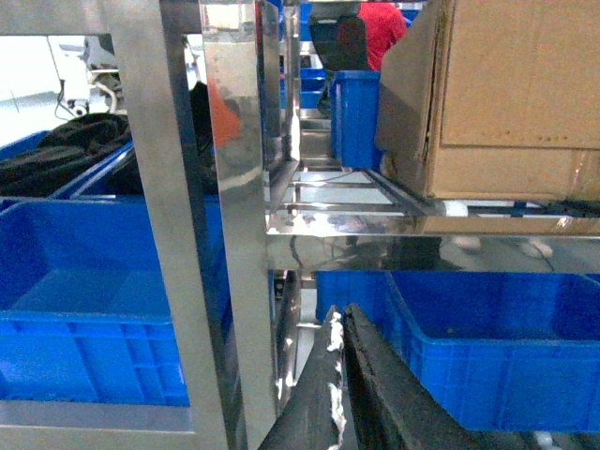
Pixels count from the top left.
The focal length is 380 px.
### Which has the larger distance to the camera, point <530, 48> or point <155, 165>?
point <530, 48>

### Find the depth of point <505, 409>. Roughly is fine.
589 millimetres

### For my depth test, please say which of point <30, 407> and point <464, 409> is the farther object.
point <464, 409>

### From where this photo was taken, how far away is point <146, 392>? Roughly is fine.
467 millimetres

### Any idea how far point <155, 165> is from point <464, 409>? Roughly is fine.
569 millimetres

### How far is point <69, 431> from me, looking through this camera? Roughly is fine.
448 millimetres

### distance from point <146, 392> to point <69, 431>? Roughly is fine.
94 millimetres

